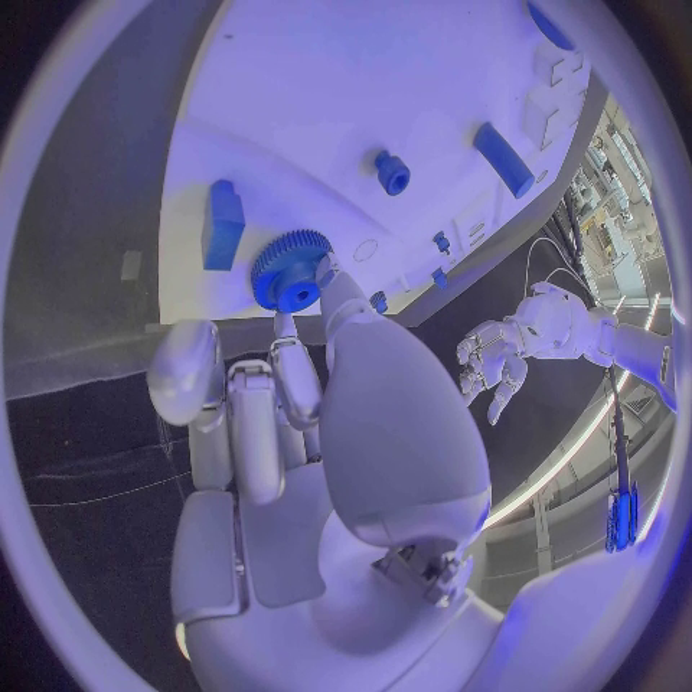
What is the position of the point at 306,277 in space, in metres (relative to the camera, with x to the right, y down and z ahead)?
(-0.020, -0.035, 0.118)

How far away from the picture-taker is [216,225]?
0.06 meters

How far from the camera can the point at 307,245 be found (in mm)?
110

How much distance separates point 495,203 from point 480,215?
0.03 meters

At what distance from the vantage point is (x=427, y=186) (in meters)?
0.10

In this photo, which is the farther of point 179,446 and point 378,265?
point 179,446

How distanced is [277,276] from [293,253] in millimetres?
17

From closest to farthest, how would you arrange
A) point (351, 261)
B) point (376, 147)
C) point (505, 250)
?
point (376, 147), point (351, 261), point (505, 250)

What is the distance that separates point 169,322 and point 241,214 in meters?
0.10

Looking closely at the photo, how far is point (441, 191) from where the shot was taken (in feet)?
0.37

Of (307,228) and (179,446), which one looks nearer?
(307,228)

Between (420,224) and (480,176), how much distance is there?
71mm

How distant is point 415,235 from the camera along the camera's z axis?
0.17m

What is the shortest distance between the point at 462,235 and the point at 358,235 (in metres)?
0.15

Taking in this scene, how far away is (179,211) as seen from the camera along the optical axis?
6.1cm

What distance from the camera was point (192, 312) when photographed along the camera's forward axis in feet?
0.38

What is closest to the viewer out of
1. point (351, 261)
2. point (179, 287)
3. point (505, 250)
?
point (179, 287)

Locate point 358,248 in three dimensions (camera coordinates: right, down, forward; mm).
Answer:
(16, -63, 150)

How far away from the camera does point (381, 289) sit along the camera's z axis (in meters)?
0.25

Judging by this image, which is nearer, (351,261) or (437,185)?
(437,185)

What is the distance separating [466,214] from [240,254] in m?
0.21

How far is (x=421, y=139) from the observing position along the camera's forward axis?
0.07m

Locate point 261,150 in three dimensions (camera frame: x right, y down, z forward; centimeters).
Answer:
(-3.2, -6.5, 6.1)
